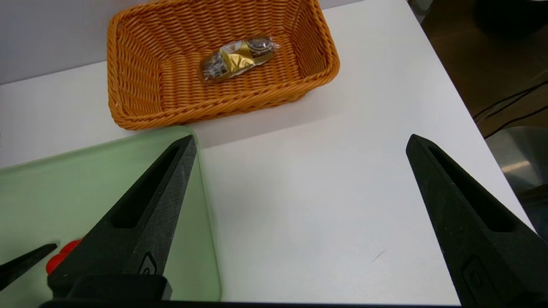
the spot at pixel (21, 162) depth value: 420 millimeters.
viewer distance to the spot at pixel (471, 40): 1327 millimeters.
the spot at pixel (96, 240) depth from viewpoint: 67 millimeters.
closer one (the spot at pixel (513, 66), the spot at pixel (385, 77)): The spot at pixel (385, 77).
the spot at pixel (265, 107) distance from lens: 435 millimeters.
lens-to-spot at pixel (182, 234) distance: 372 millimeters.
